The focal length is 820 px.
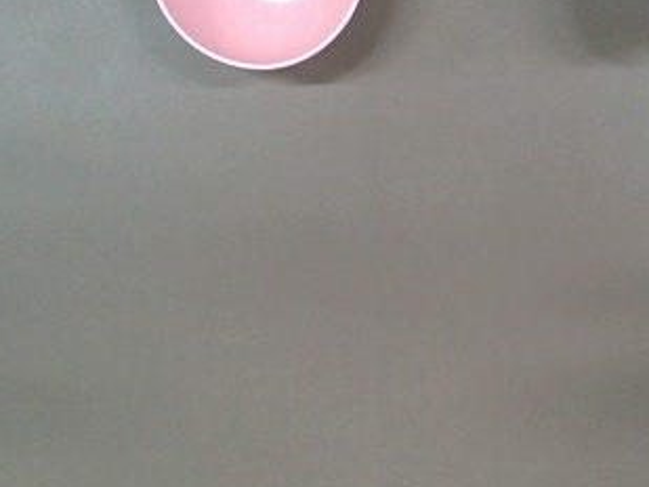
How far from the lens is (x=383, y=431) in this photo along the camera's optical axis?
1.939ft

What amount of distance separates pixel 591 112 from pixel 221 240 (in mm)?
272

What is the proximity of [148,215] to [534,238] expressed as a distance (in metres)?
0.272

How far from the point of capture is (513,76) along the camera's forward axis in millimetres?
539

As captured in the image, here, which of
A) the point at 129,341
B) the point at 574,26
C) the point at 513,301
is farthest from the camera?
the point at 129,341

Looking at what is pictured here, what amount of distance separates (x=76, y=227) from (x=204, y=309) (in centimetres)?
10.7

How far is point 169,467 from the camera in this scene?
0.619 metres

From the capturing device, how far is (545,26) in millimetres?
531

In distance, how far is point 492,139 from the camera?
1.797 feet

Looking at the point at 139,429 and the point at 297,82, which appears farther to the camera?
the point at 139,429

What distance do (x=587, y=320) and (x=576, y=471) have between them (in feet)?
0.372

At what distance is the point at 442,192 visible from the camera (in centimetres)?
55.8

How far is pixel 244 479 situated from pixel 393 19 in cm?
34.8

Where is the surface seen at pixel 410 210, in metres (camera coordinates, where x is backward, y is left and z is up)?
(-0.563, -0.061, 0.023)

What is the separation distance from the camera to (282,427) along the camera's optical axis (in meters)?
0.601

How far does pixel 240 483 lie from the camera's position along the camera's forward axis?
61.3cm

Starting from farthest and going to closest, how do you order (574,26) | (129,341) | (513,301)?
(129,341)
(513,301)
(574,26)

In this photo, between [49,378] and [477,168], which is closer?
[477,168]

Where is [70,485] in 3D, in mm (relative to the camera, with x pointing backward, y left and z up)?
(-633, 187, -180)

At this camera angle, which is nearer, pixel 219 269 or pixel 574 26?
pixel 574 26

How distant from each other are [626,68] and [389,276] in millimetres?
217

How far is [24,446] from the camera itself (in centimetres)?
63.3

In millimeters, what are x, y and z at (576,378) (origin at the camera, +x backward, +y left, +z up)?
(-565, -180, -97)
